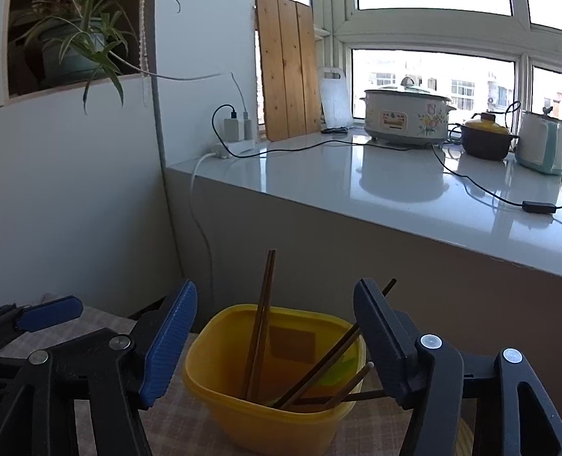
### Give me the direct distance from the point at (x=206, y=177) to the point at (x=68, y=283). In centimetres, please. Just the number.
36.2

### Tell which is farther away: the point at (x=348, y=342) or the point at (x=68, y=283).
point at (x=68, y=283)

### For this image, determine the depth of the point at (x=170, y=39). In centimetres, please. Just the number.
49.5

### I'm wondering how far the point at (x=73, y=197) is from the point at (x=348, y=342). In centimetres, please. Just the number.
51.6

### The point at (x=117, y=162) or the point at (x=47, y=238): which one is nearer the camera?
point at (x=47, y=238)

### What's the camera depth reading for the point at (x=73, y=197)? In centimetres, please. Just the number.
45.7

